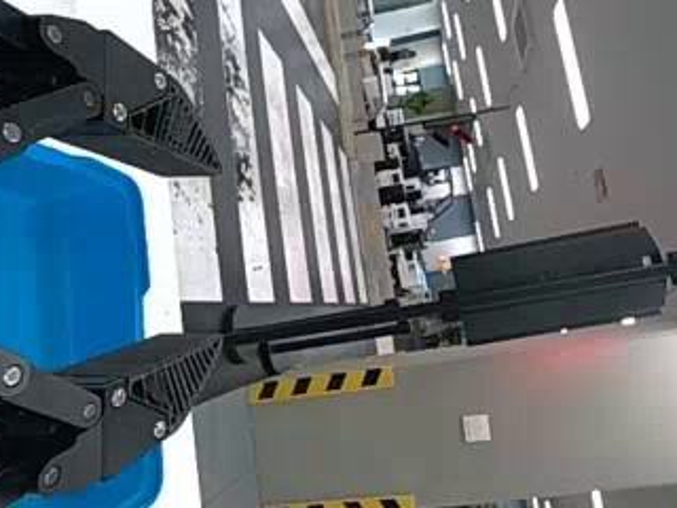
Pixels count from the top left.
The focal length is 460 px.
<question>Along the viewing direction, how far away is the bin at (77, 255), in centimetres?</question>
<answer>About 48.5 centimetres.</answer>
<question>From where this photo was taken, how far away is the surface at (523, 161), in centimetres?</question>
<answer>About 698.5 centimetres.</answer>
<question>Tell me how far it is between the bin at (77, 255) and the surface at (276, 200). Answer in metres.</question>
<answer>About 3.056 metres.</answer>
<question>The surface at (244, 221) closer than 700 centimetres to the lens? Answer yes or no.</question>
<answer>Yes.</answer>
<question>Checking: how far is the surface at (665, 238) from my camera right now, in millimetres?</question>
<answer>About 3034 millimetres.</answer>
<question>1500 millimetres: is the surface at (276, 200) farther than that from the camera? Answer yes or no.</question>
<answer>Yes.</answer>
